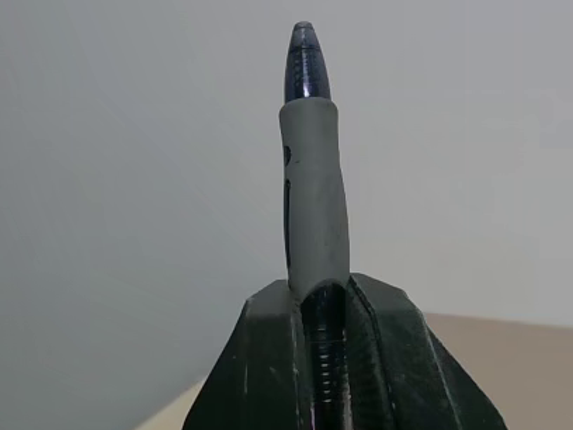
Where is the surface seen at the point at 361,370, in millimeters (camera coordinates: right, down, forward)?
(10, 21, 73)

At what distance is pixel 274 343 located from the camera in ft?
0.242

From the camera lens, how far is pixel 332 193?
104mm

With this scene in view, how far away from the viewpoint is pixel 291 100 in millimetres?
116

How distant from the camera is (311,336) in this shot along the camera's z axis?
9.2cm

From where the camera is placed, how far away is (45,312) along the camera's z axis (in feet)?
2.664

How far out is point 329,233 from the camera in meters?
0.099

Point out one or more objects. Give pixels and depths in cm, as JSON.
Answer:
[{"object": "marker", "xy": [313, 163], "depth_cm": 10.6}]

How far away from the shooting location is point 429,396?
0.064m

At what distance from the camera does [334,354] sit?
0.091 meters
